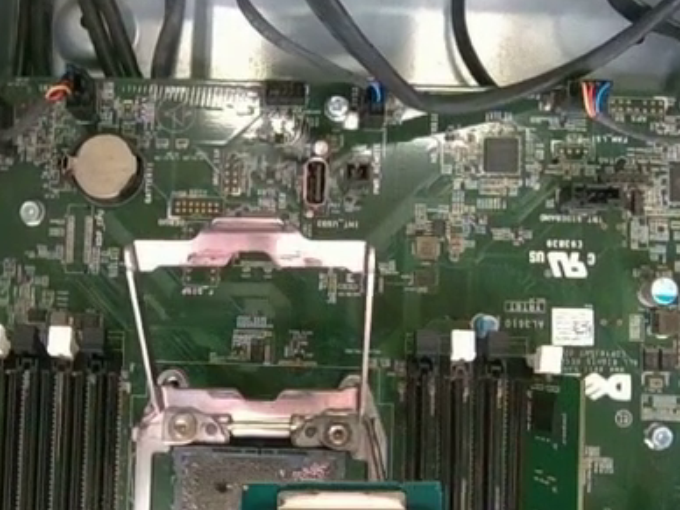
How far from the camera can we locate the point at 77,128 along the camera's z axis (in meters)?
0.218

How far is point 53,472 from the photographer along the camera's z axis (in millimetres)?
202

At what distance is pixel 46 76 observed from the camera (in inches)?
9.22

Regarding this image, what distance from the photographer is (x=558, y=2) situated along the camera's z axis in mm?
245

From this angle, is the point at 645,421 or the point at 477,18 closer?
the point at 645,421

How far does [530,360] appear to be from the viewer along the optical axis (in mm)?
202

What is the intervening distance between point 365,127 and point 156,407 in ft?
0.350

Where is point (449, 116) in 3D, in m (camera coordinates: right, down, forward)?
(0.034, -0.043, 0.224)

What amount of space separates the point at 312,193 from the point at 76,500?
117mm

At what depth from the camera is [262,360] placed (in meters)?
0.211

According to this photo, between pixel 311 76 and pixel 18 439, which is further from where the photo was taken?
pixel 311 76

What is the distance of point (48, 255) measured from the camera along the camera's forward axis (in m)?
0.212

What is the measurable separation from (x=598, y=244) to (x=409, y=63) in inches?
3.37

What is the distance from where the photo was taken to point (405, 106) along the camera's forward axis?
0.223 meters

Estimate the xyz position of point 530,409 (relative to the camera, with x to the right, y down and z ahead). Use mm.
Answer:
(55, 45, 202)

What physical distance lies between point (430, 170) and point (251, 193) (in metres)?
0.056

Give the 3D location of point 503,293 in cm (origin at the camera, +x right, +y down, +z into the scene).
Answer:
(5.0, 1.2, 21.7)

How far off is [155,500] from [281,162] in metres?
0.110

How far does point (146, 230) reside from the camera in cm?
21.5

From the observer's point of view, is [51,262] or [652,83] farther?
[652,83]

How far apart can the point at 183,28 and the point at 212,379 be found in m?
0.120
